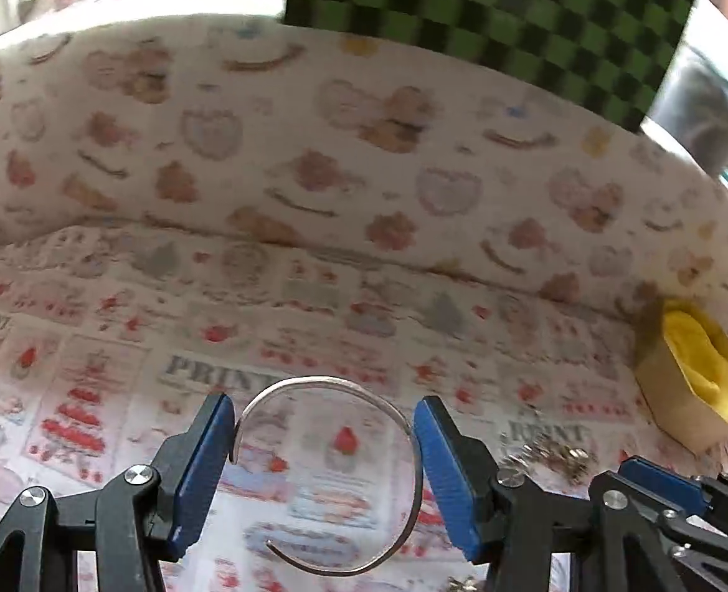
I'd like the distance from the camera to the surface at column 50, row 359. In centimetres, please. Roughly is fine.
15 centimetres
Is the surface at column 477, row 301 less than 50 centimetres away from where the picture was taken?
Yes
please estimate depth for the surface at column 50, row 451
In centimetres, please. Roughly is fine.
12 centimetres
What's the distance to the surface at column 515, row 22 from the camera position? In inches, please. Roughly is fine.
4 inches
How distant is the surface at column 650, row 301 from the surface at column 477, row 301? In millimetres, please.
165 millimetres
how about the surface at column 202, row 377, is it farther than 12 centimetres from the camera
Yes
